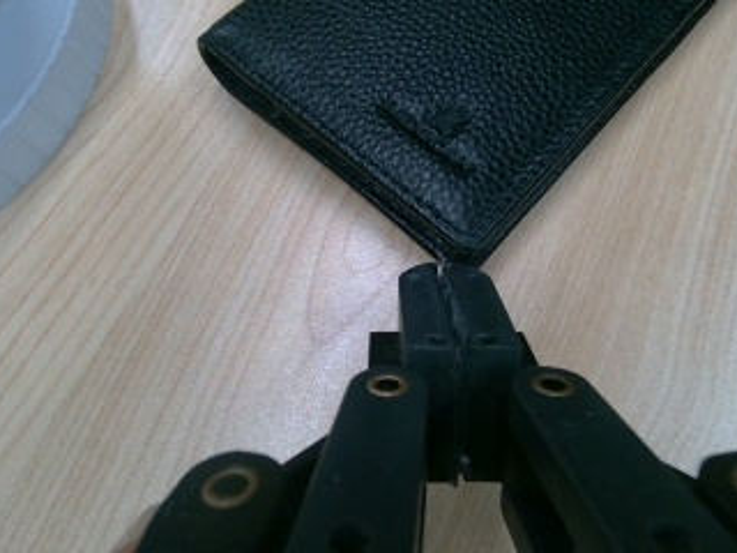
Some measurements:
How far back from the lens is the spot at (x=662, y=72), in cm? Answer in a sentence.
From the lens, the spot at (x=662, y=72) is about 13.5cm away.
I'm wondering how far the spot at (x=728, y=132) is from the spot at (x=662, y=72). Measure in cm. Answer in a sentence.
The spot at (x=662, y=72) and the spot at (x=728, y=132) are 2.4cm apart.
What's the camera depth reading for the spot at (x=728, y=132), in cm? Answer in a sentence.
Relative to the camera, the spot at (x=728, y=132) sits at a depth of 12.8cm.
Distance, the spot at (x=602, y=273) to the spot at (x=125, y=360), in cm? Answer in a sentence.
The direct distance between the spot at (x=602, y=273) and the spot at (x=125, y=360) works out to 11.6cm.
